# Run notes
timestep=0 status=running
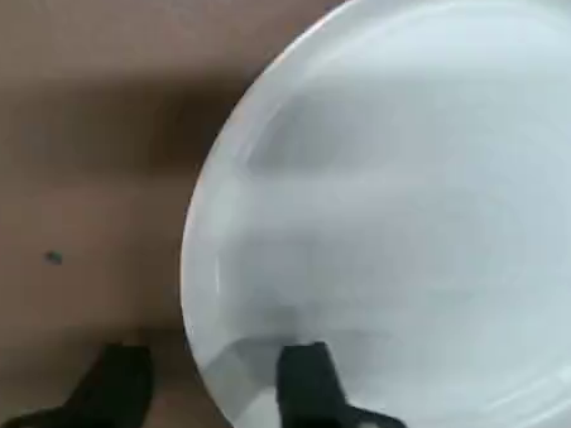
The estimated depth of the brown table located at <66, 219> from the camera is 15.3cm.
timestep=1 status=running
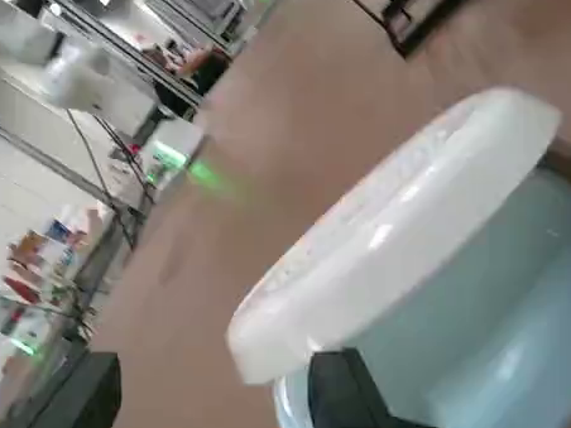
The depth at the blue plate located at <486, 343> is 17.4cm.
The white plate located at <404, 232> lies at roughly 15.7cm from the camera.
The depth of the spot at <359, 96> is 48.5cm.
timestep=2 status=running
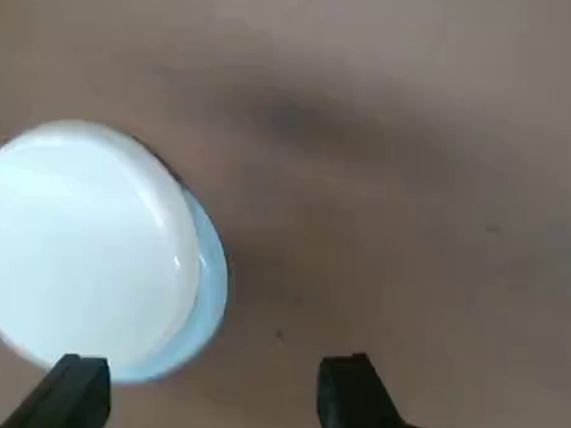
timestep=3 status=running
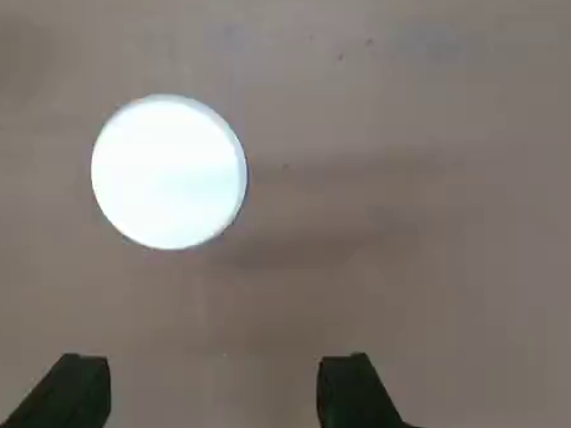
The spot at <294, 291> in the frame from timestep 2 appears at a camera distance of 34.7cm.
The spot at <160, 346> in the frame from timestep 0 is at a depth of 17.1cm.
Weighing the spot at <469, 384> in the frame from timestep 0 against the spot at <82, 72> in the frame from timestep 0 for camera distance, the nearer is the spot at <82, 72> in the frame from timestep 0.
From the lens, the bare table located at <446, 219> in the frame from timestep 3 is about 59.0cm away.
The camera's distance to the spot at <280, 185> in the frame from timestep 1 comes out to 52.6cm.
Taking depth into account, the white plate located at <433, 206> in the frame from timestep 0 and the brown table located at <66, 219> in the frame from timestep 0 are 12.1cm apart.
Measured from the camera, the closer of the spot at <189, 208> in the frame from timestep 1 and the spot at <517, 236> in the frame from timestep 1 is the spot at <517, 236> in the frame from timestep 1.
